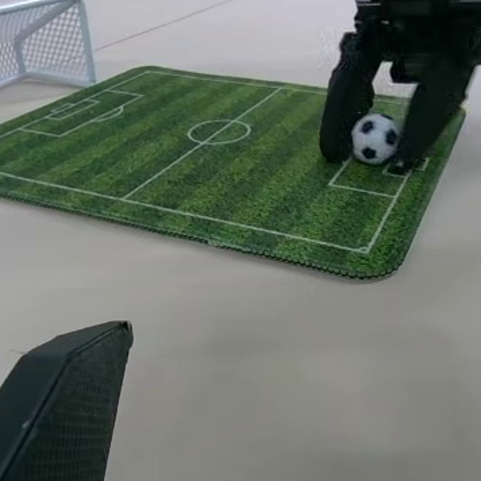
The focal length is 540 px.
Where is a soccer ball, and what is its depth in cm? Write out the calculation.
Pixel: (374, 133)
Edges: (375, 114), (375, 164)
Span in pixels = 164 - 114 = 50 px
Physical span ~ 2.3 cm
Distance from the camera = focal length * physical span / span in pixels = 540 * 2.3 / 50 = 24.8 cm
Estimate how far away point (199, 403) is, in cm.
13.2
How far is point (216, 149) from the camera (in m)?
0.265
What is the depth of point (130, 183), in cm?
23.5
